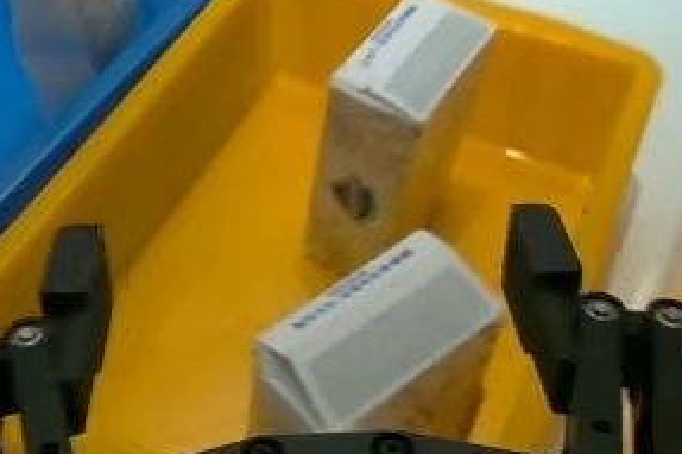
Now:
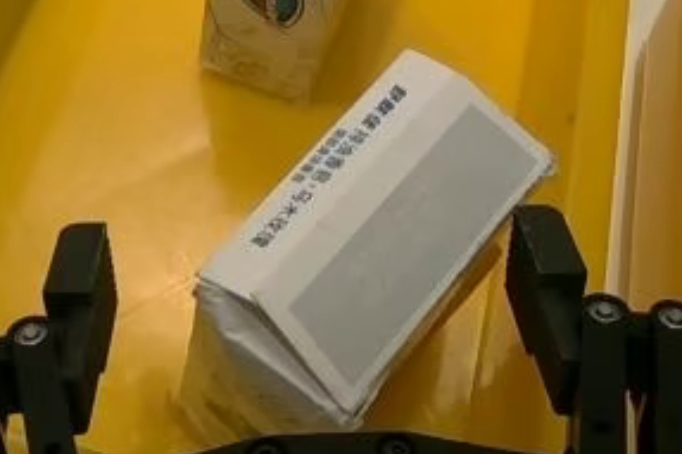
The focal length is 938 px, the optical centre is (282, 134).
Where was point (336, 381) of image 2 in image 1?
[331, 416]
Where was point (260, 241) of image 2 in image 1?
[297, 325]
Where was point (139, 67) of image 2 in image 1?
[258, 244]
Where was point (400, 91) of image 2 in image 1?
[408, 252]
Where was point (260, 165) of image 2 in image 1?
hidden
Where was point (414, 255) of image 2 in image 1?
[396, 350]
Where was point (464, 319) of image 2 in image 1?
out of view
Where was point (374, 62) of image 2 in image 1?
hidden
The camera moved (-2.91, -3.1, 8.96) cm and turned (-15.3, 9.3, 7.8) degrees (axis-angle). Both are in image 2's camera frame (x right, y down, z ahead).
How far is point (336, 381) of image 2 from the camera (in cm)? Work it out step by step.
Same point in image 1: (331, 416)
Lens distortion: small
Without the rotation = (331, 416) rotated by (15.3, -9.3, -7.8) degrees = (199, 159)
Disparity in y = 159 − 381 = -222 px
Pixels from centre = 159 − 134 = 25 px
Depth = (focal length × move down − pixels from centre × move ahead) ÷ disparity = (938 × (-3.1) − 25 × 8.96) ÷ (-222) = (-2907.8 − 224) ÷ (-222) = -3131.8 ÷ (-222) = 14.1 cm
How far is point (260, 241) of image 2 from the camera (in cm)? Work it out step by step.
Same point in image 1: (297, 325)
Lens distortion: small
Without the rotation = (297, 325) rotated by (15.3, -9.3, -7.8) degrees = (153, 79)
Disparity in y = 79 − 241 = -162 px
Pixels from centre = 79 − 134 = -55 px
Depth = (focal length × move down − pixels from centre × move ahead) ÷ disparity = (938 × (-3.1) − (-55) × 8.96) ÷ (-162) = (-2907.8 − (-492.8)) ÷ (-162) = -2415 ÷ (-162) = 14.9 cm
